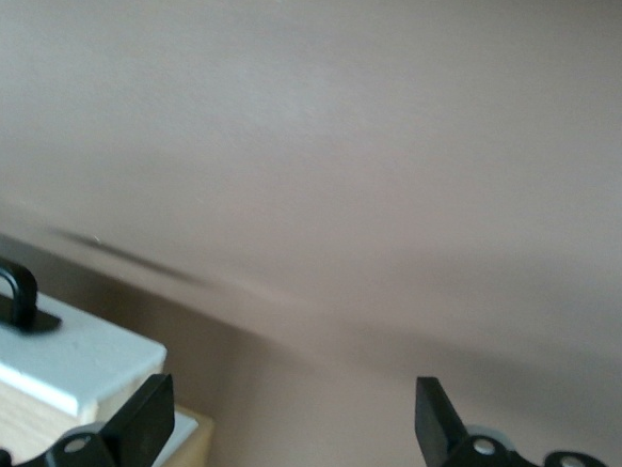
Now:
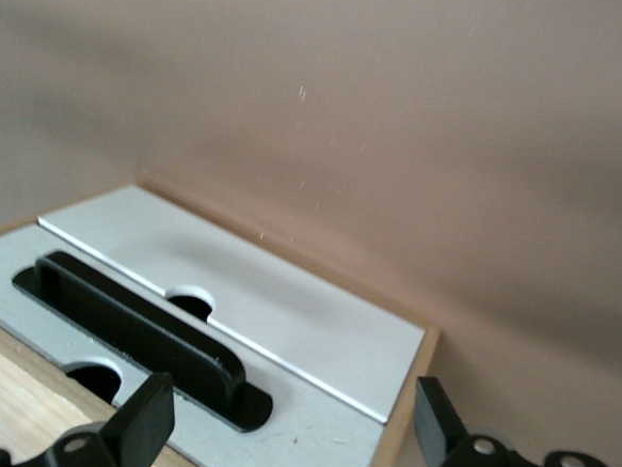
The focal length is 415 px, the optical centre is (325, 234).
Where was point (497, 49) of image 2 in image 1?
[213, 217]
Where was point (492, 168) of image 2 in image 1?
[223, 293]
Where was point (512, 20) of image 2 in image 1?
[218, 201]
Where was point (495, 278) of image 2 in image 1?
[240, 374]
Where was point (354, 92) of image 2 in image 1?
[131, 244]
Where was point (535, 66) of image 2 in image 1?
[235, 228]
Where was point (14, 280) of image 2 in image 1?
out of view
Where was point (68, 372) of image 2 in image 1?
out of view
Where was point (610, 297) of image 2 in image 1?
[312, 379]
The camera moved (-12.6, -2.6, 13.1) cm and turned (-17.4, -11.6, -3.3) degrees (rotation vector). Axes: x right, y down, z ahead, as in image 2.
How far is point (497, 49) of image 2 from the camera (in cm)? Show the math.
Same point in image 1: (213, 217)
Lens distortion: small
With the camera's turn undone = (213, 217) rotated by (17.4, 11.6, 3.3) degrees = (301, 83)
Disparity in x = 301 - 497 = -196 px
Pixels from centre = 301 - 325 = -24 px
Depth = (focal length · move right - pixels from centre · move ahead) / disparity = (415 · (-12.6) - (-24) · 13.1) / (-196) = (-5229 - (-314.4)) / (-196) = -4914.6 / (-196) = 25.1 cm
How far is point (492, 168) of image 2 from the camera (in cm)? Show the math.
Same point in image 1: (223, 293)
Lens distortion: small
With the camera's turn undone = (223, 293) rotated by (17.4, 11.6, 3.3) degrees = (310, 162)
Disparity in x = 310 - 492 = -182 px
Pixels from centre = 310 - 325 = -15 px
Depth = (focal length · move right - pixels from centre · move ahead) / disparity = (415 · (-12.6) - (-15) · 13.1) / (-182) = (-5229 - (-196.5)) / (-182) = -5032.5 / (-182) = 27.7 cm
